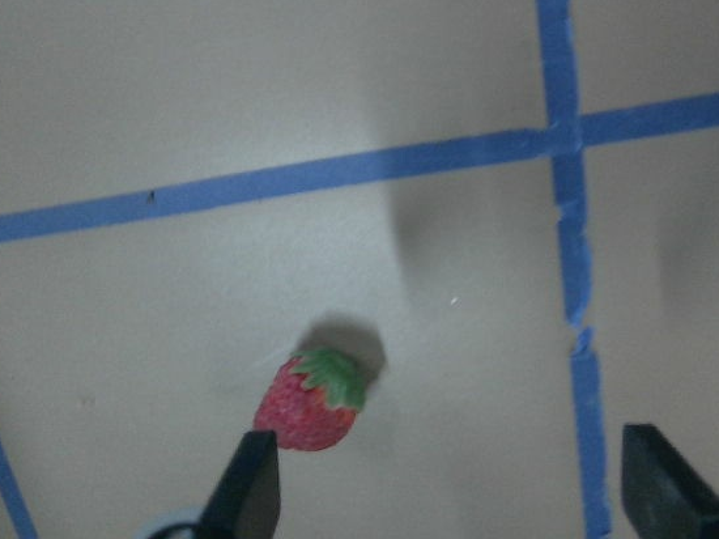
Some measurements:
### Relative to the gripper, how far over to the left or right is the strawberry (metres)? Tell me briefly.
Something like 0.042 m to the left.

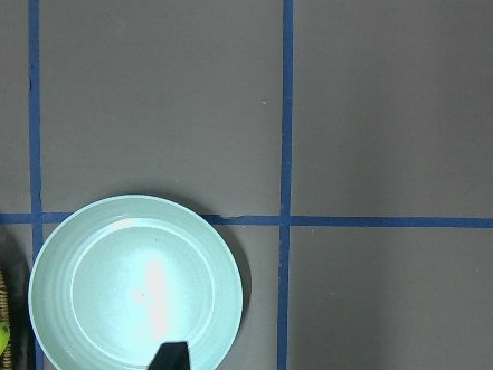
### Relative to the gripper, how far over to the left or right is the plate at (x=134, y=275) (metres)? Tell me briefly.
Something like 0.187 m to the left.

